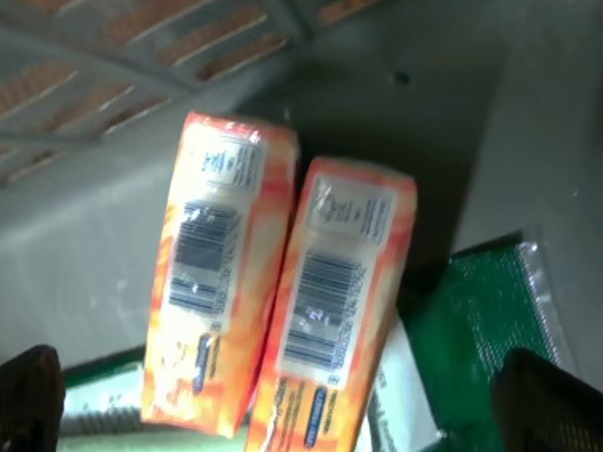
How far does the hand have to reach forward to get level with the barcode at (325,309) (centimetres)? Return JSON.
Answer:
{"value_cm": 1.8}
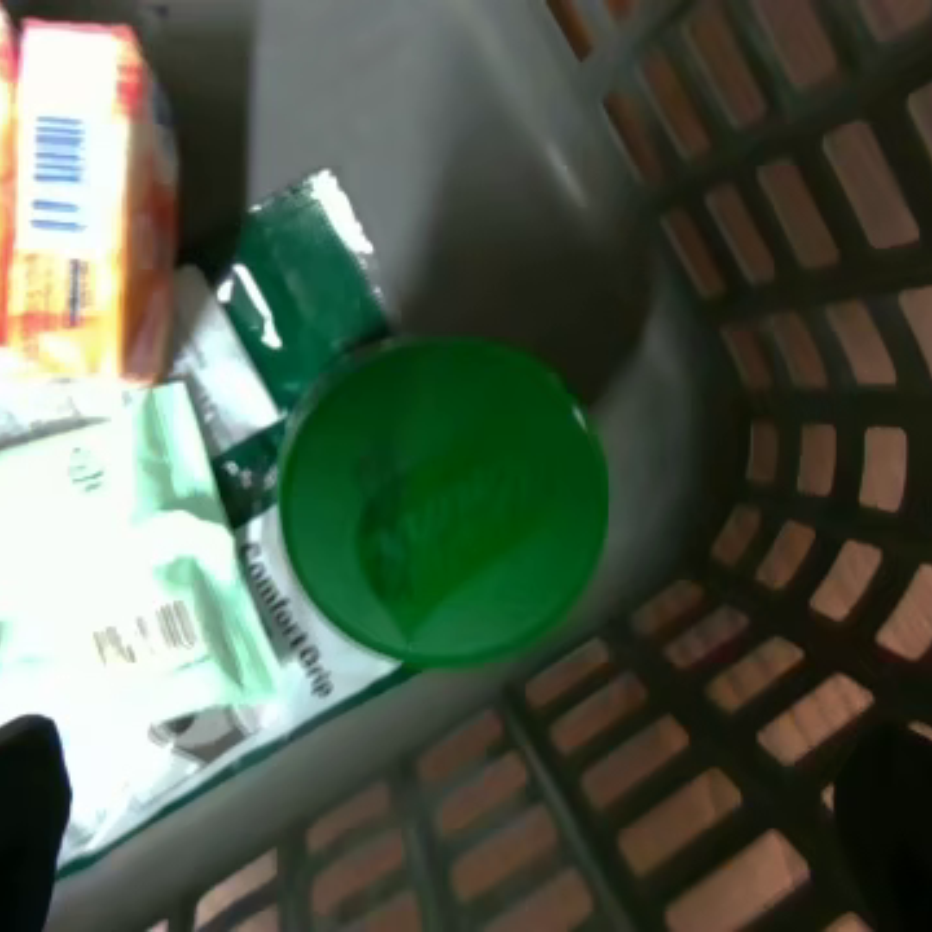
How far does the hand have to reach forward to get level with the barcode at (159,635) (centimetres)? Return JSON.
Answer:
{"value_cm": 10.1}
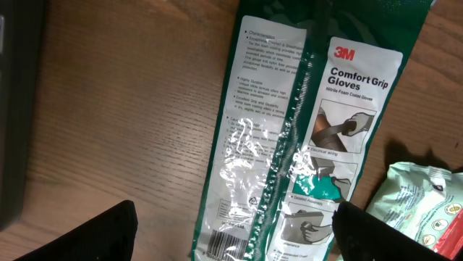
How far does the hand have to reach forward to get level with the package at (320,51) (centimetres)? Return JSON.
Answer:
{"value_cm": 11.6}
